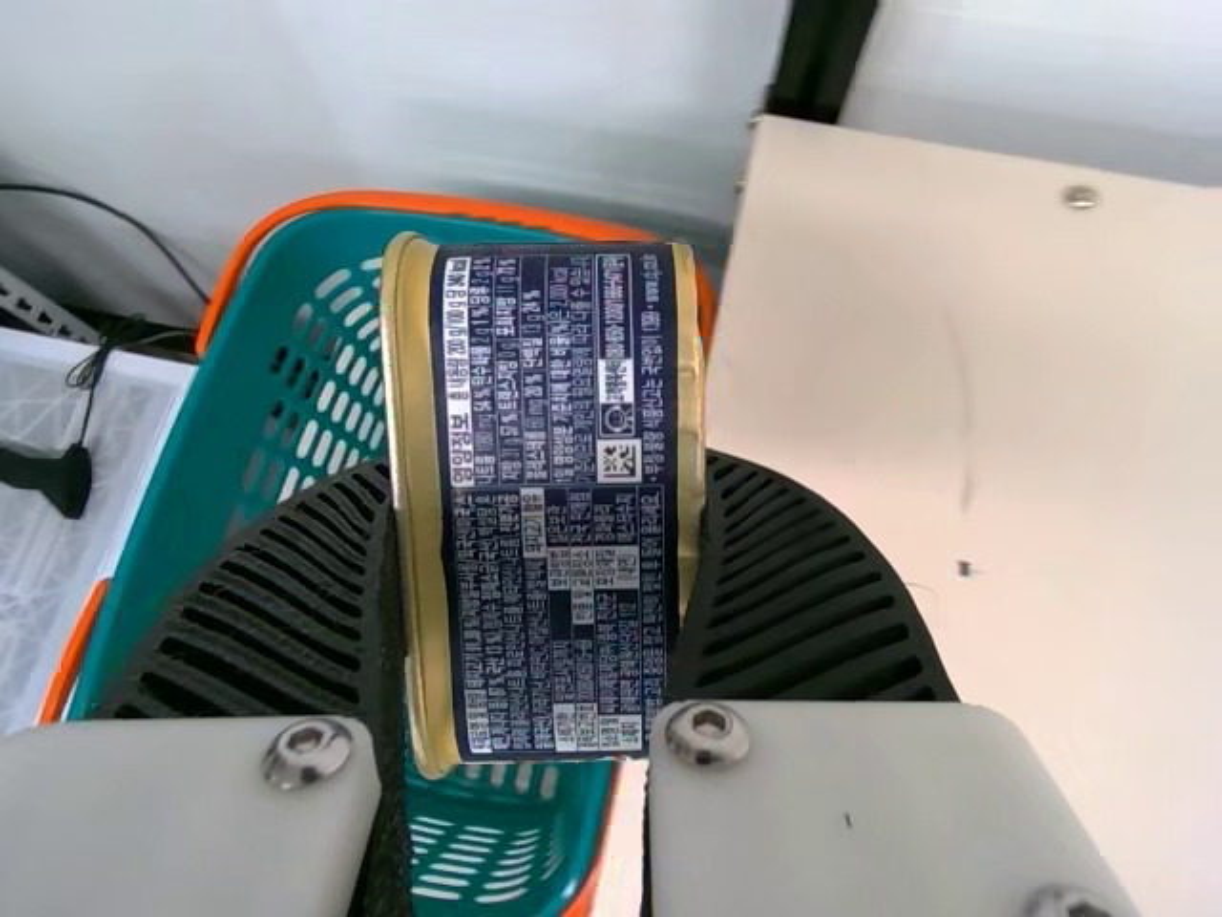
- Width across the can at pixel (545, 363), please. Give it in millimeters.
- Around 47 mm across.
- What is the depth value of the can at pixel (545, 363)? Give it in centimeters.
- Somewhere near 11.1 cm.
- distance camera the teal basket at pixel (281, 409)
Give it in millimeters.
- 472 mm or so.
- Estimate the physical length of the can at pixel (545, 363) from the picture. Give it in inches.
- It's about 3.2 in long.
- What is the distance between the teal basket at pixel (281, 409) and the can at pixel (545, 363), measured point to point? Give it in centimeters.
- Close to 41.3 cm.
